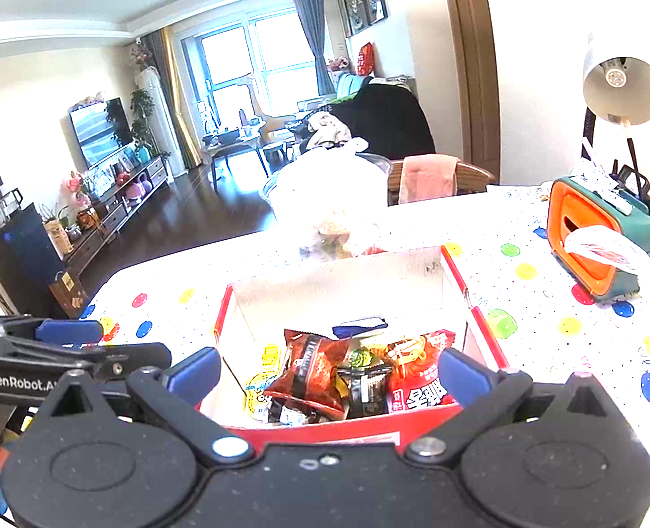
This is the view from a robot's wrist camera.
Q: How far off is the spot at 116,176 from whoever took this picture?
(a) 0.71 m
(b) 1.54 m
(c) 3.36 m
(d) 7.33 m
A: (c)
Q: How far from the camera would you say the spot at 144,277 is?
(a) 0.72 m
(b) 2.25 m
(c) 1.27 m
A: (a)
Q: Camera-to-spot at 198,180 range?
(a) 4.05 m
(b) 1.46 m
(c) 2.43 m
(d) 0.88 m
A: (a)
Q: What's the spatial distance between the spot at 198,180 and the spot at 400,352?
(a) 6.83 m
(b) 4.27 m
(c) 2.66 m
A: (b)
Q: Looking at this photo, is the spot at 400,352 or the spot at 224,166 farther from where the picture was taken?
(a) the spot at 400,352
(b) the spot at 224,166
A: (b)
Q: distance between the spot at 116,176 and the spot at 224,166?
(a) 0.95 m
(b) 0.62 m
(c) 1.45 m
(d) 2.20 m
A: (c)
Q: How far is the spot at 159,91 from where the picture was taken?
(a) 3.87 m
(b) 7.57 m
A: (a)
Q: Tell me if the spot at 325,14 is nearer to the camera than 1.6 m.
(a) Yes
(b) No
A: (b)
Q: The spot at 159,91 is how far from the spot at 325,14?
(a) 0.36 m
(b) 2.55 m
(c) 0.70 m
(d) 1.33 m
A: (b)
